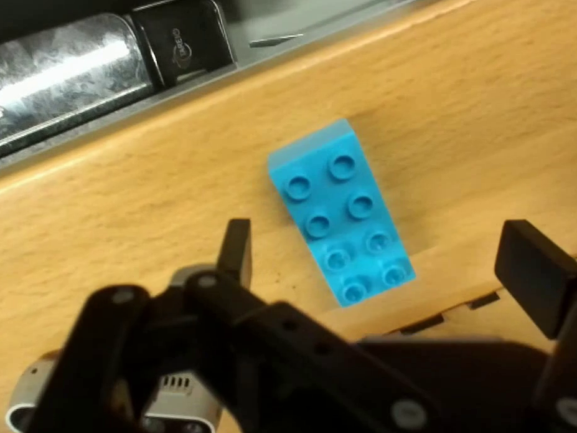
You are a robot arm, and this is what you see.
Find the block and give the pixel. (338, 214)
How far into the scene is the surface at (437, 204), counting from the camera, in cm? 20.7 centimetres
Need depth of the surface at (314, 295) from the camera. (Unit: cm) 22.6 centimetres
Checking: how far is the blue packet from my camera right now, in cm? I can't find the blue packet in this picture.
